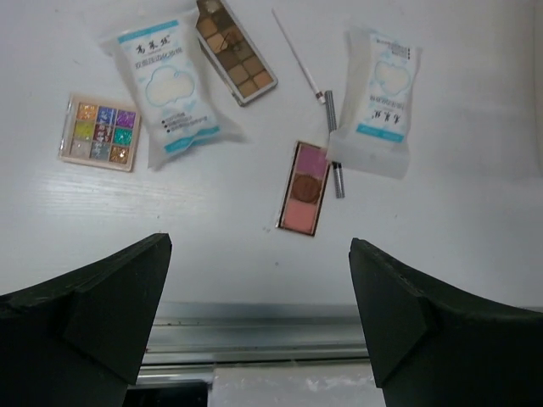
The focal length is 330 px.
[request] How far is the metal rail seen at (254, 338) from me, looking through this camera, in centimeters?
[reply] approx. 37.3 centimeters
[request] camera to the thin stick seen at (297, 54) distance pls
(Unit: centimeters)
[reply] approx. 39.7 centimeters
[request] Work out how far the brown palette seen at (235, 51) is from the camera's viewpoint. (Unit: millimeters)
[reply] approx. 376 millimeters
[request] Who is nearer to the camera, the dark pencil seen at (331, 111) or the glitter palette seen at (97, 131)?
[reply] the glitter palette
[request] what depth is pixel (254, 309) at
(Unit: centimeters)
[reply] approx. 37.3 centimeters
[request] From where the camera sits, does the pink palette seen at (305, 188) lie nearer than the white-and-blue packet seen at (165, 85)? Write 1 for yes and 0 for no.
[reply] 0
